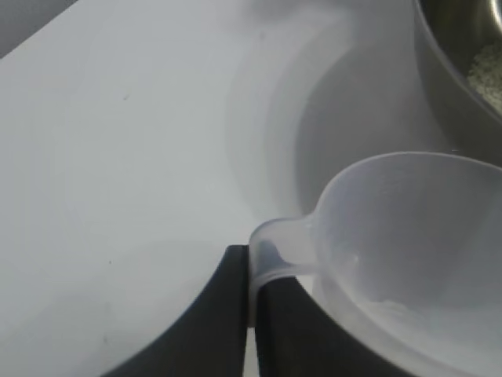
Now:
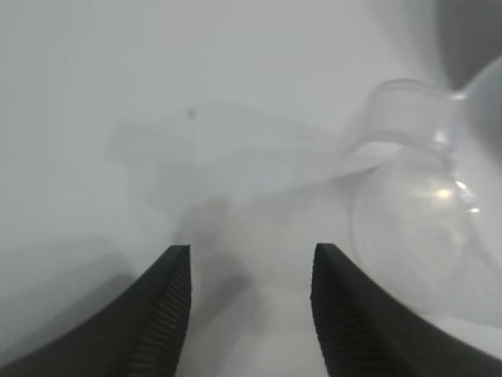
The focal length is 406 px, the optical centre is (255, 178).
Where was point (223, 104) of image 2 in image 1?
[149, 303]
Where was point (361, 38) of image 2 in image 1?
[257, 200]
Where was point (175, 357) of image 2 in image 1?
on the gripper
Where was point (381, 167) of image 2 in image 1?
hidden
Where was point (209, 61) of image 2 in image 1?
[132, 266]
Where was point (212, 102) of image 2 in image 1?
[140, 303]
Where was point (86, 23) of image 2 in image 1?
[31, 266]
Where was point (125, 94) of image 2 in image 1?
[68, 320]
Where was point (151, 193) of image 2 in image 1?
out of view
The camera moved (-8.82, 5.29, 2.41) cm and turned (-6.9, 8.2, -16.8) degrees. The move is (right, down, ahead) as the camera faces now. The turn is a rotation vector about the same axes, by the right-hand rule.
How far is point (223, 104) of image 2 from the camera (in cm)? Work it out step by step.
Match in image 1: (149, 303)
Lens distortion: small
Corrected for the turn = (149, 303) rotated by (6.9, -8.2, 16.8) degrees = (62, 212)
Shift in x = 62 − 223 = -161 px
Pixels from centre = 62 − 255 = -193 px
Depth = (focal length × move right − pixels from centre × move ahead) / shift = (406 × (-8.82) − (-193) × 2.41) / (-161) = (-3580.92 − (-465.13)) / (-161) = -3115.79 / (-161) = 19.4 cm
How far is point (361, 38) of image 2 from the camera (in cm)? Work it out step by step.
Match in image 1: (257, 200)
Lens distortion: small
Corrected for the turn = (257, 200) rotated by (6.9, -8.2, 16.8) degrees = (200, 143)
Shift in x = 200 − 361 = -161 px
Pixels from centre = 200 − 255 = -55 px
Depth = (focal length × move right − pixels from centre × move ahead) / shift = (406 × (-8.82) − (-55) × 2.41) / (-161) = (-3580.92 − (-132.55)) / (-161) = -3448.37 / (-161) = 21.4 cm
